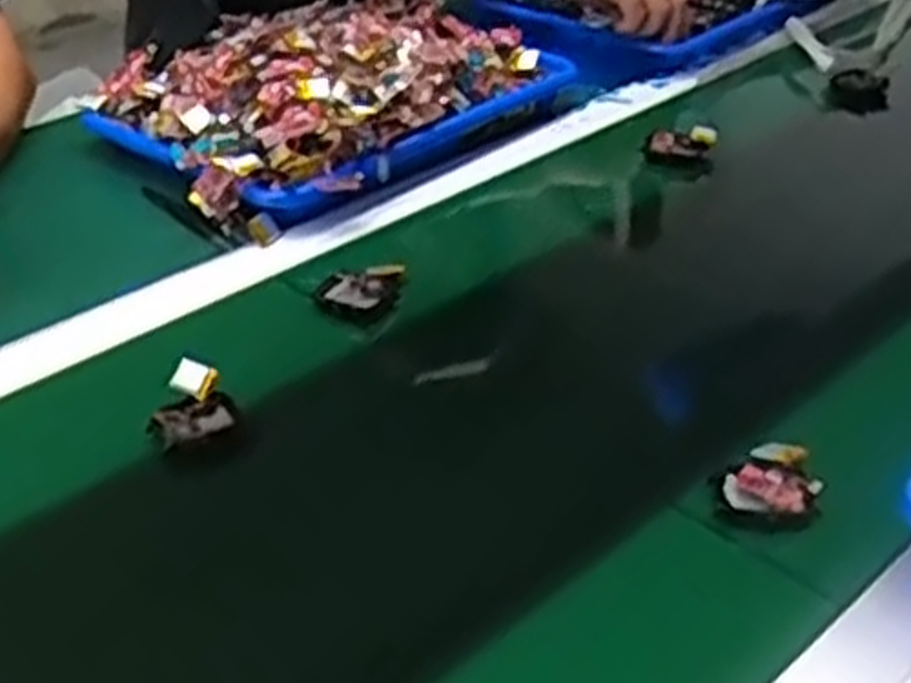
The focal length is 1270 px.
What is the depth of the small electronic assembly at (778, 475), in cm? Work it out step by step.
Endpoints: (719, 484), (824, 485)
Real size ≈ 5.0 cm
Size in pixels = √((824 - 719)² + (485 - 484)²) = 105 px
Distance from the camera = focal length × real size / size in pixels = 1270 × 5.0 / 105 = 60.5 cm
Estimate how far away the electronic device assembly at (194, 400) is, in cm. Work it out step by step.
Endpoints: (210, 365), (166, 451)
Real size ≈ 5.0 cm
Size in pixels = √((210 - 166)² + (451 - 365)²) = 97 px
Distance from the camera = focal length × real size / size in pixels = 1270 × 5.0 / 97 = 65.5 cm
